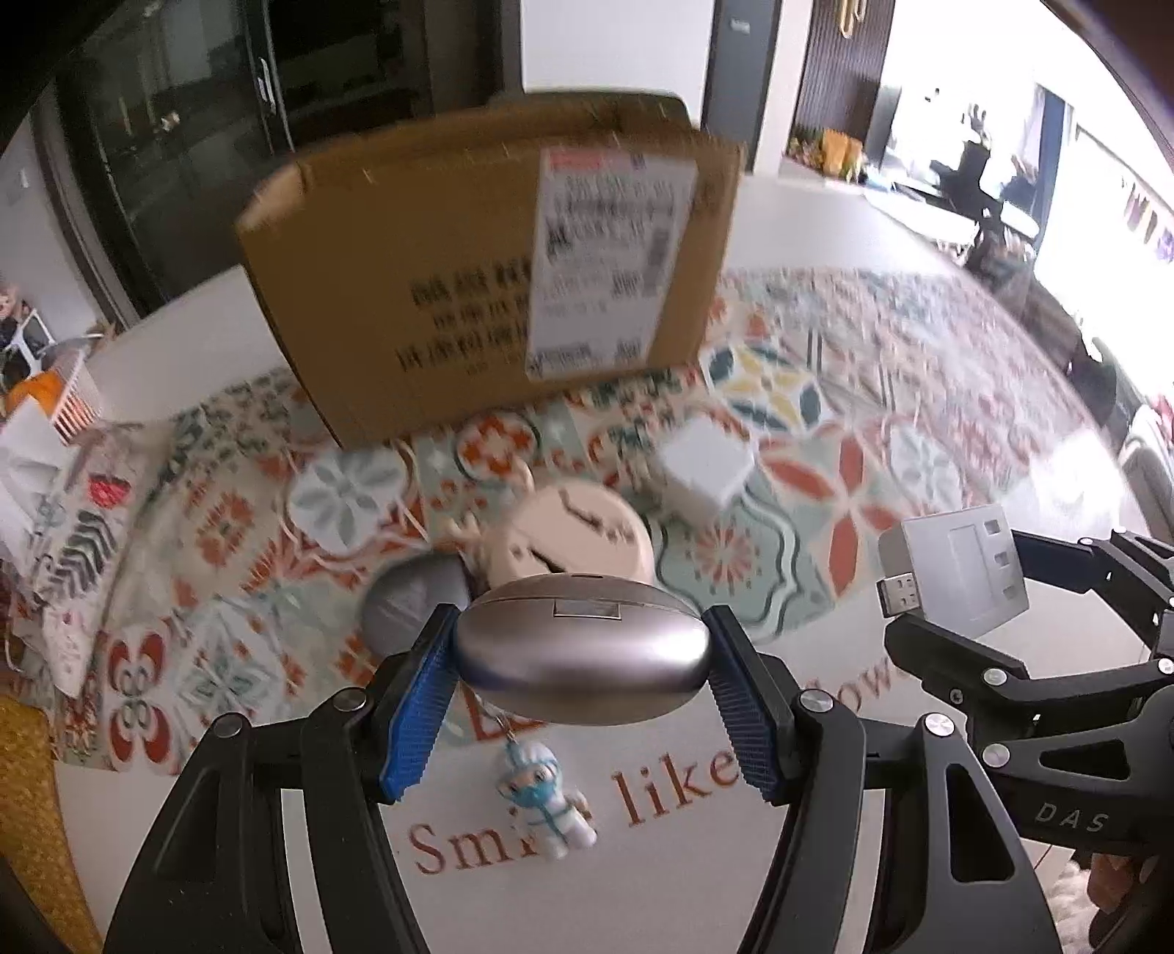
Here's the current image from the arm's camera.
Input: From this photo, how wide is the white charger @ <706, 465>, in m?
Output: 0.045 m.
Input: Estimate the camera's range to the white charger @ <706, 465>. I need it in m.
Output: 0.214 m.
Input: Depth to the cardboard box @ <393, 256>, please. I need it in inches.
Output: 6.1 in.
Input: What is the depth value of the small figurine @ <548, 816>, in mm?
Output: 141 mm.
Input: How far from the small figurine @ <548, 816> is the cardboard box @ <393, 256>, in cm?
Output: 23.2 cm.
